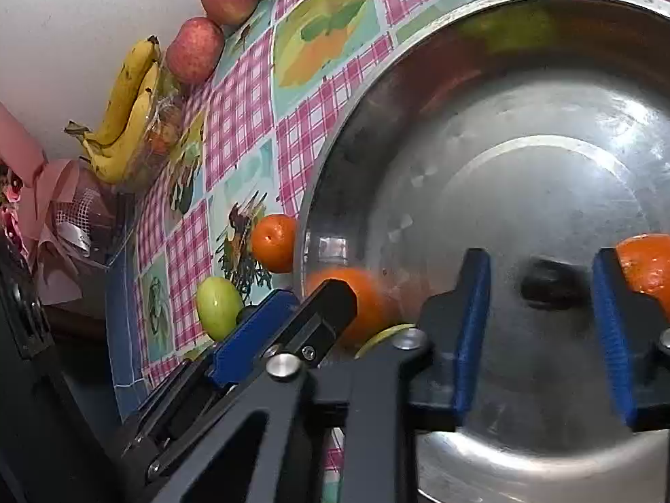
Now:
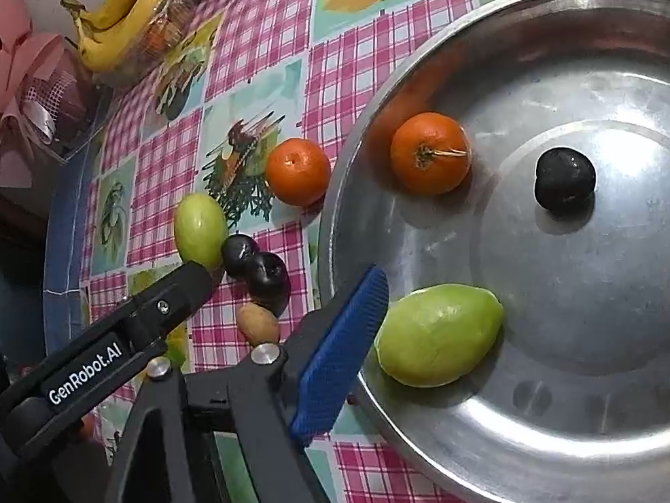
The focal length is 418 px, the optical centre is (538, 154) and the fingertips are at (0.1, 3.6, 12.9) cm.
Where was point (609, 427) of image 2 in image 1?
[570, 441]
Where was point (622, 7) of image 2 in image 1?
[512, 19]
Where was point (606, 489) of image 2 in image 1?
[575, 501]
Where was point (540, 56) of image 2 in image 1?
[454, 88]
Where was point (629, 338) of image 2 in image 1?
[573, 354]
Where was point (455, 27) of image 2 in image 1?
[368, 85]
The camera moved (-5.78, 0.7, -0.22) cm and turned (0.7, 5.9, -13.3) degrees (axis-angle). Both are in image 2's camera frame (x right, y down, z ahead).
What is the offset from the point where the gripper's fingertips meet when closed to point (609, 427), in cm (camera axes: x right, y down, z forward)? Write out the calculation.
Match in image 1: (570, 441)
Lens distortion: too large to triangulate
Depth by eye ≈ 14.2 cm
Right of the camera ≈ 2.9 cm
Down from the camera ≈ 11.1 cm
From the fingertips = (right, down, depth) - fingertips = (2.9, 11.1, 14.2) - (0.1, 3.6, 12.9) = (2.8, 7.5, 1.3) cm
Between the fingers? no
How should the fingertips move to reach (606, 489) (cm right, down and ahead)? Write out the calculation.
Match in image 1: (575, 501)
Lens distortion: too large to triangulate
Depth by eye ≈ 11.8 cm
Right of the camera ≈ 2.6 cm
Down from the camera ≈ 12.6 cm
From the fingertips = (right, down, depth) - fingertips = (2.6, 12.6, 11.8) - (0.1, 3.6, 12.9) = (2.5, 9.0, -1.1) cm
Between the fingers? no
